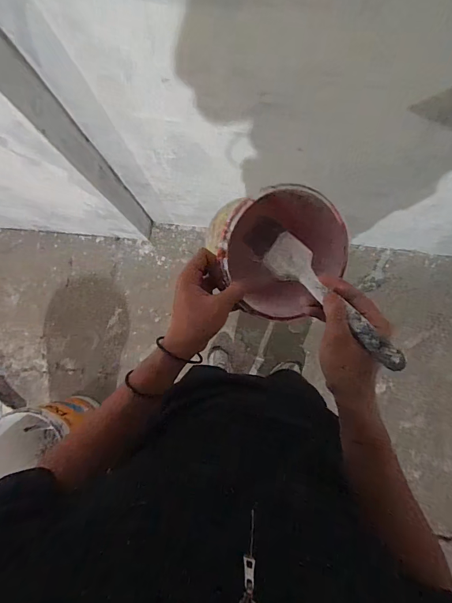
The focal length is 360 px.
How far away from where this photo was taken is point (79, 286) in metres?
1.629

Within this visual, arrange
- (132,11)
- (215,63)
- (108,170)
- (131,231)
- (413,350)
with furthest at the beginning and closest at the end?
(413,350), (131,231), (108,170), (215,63), (132,11)

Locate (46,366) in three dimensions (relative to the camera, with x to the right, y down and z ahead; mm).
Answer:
(-841, 304, 1666)

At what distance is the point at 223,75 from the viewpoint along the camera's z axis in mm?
617

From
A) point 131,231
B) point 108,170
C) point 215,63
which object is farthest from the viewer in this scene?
point 131,231

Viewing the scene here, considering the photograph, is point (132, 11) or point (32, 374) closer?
point (132, 11)

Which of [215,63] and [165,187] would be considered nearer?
[215,63]

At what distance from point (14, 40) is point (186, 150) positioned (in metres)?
0.395

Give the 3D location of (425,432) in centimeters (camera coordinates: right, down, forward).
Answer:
(86.2, 56.5, 154.1)

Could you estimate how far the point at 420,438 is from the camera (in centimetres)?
153.1

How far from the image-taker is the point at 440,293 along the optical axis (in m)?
1.587

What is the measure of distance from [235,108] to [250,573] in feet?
2.390

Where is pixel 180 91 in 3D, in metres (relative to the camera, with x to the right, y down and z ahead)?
(-0.088, -0.404, 0.684)

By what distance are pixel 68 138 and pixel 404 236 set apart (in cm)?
102.7

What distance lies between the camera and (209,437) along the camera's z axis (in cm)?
57.8

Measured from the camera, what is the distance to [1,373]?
1.718 metres

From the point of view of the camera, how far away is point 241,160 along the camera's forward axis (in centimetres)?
89.4

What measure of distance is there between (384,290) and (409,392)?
0.463 m

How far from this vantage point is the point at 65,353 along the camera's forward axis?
1.659 meters

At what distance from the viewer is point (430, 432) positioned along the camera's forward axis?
1.537 m

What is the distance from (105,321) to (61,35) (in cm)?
122.3

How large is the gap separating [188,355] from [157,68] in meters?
0.516
